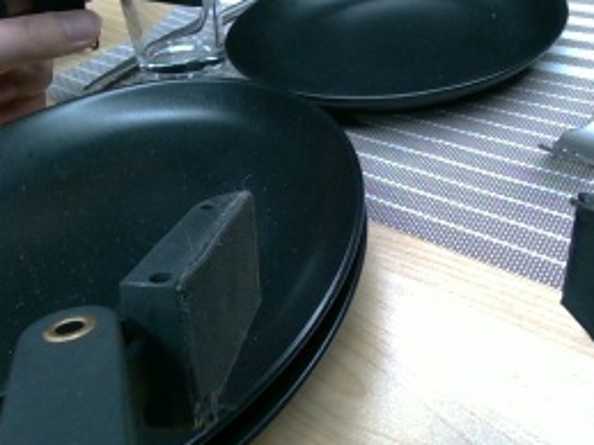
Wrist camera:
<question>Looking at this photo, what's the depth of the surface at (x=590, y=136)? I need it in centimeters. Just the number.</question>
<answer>21.5</answer>
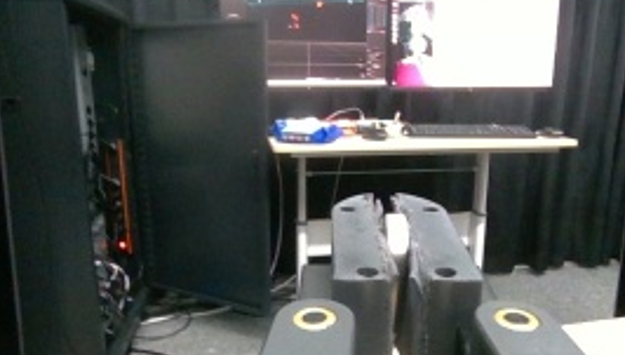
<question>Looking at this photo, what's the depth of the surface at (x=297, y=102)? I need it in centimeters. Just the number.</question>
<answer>192.3</answer>
